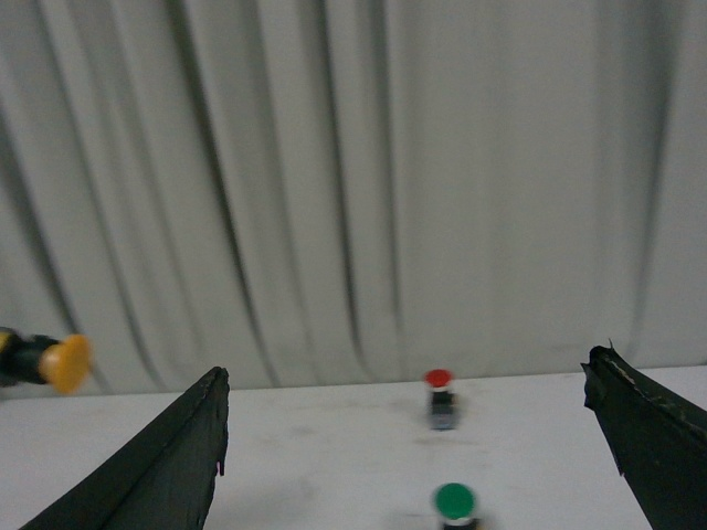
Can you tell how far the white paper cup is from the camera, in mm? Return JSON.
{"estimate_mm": null}
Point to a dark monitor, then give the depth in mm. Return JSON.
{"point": null, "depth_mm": null}
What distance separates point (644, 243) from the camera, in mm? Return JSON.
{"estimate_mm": 578}
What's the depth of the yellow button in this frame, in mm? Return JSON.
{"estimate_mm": 276}
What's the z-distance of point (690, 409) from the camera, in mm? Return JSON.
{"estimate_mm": 77}
